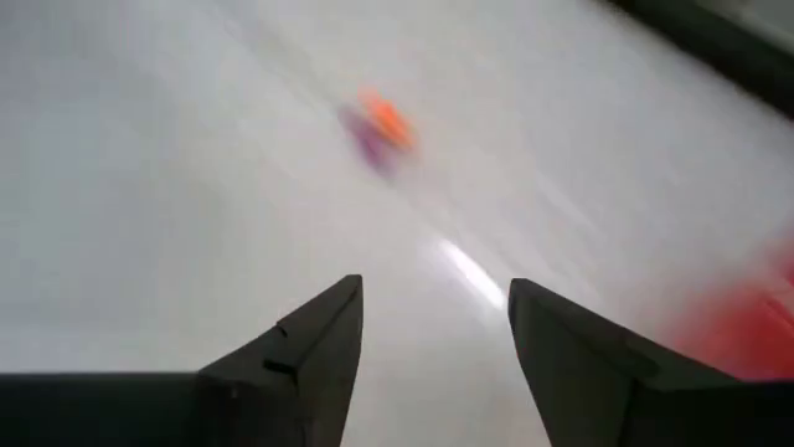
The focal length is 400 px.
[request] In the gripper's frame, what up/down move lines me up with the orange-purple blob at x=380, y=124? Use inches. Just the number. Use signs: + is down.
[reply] -1.1
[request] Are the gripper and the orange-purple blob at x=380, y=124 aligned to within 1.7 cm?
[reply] No.
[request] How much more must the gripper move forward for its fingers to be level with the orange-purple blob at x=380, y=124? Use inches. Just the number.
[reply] 6.0
